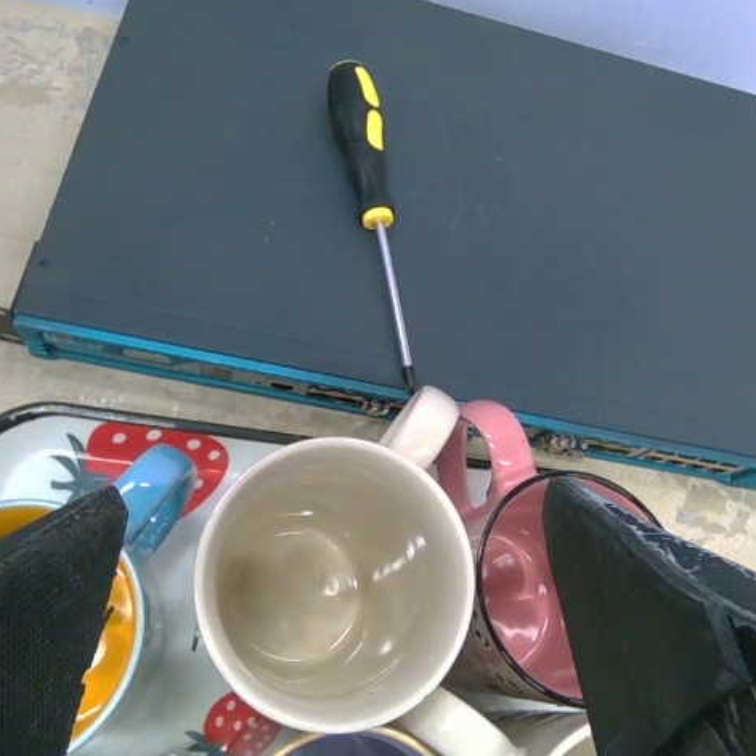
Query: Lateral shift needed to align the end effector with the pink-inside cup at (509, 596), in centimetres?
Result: right 6.0 cm
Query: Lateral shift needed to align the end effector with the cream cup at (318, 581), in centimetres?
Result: left 2.0 cm
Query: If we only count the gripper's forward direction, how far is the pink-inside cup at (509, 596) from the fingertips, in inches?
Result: 1.4 in
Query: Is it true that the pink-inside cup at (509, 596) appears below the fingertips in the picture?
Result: yes
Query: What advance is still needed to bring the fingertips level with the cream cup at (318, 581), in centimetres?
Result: 7.2 cm
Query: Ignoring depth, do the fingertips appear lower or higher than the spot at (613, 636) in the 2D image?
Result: higher
